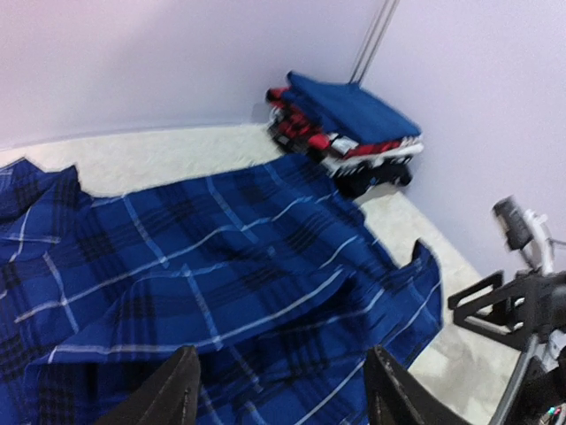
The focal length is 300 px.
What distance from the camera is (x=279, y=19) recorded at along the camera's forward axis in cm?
51.7

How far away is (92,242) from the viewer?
0.304m

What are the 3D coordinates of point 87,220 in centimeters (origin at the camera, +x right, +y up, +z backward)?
(-23.3, -1.6, -31.1)

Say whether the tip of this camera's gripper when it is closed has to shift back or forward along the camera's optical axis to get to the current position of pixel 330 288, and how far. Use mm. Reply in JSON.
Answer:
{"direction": "forward", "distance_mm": 145}

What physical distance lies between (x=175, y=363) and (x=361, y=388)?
0.056 m

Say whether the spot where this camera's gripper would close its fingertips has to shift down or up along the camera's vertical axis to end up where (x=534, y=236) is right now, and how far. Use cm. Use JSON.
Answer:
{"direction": "up", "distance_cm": 2.5}

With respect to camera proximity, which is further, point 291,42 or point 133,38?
point 291,42

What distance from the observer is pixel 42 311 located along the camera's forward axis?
0.214m

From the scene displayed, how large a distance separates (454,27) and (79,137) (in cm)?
78.6

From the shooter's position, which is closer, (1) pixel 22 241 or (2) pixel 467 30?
(1) pixel 22 241

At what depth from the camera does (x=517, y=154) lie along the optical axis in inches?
18.14

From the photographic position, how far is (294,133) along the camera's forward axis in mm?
533

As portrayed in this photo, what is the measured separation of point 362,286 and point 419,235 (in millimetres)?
358

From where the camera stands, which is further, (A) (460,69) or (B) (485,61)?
(A) (460,69)

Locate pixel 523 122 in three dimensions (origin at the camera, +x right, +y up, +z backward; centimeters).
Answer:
(47.5, 16.7, -43.9)

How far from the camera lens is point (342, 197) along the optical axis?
1.660ft

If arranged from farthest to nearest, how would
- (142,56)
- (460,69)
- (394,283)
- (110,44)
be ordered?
(460,69), (142,56), (110,44), (394,283)

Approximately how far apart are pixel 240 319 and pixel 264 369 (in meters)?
0.083

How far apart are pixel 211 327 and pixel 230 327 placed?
0.015m

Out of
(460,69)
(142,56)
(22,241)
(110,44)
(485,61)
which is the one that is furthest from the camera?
(460,69)

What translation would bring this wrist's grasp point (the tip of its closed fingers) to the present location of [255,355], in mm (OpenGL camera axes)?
(-26, -94, -182)

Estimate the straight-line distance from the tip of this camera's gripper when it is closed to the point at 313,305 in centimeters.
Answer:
14.3

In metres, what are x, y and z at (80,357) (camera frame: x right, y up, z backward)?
(-0.140, -0.105, -0.161)

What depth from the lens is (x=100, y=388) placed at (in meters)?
0.188

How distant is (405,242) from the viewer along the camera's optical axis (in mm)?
505

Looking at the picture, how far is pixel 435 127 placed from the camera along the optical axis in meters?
0.605

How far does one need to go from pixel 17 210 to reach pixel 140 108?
0.975 feet
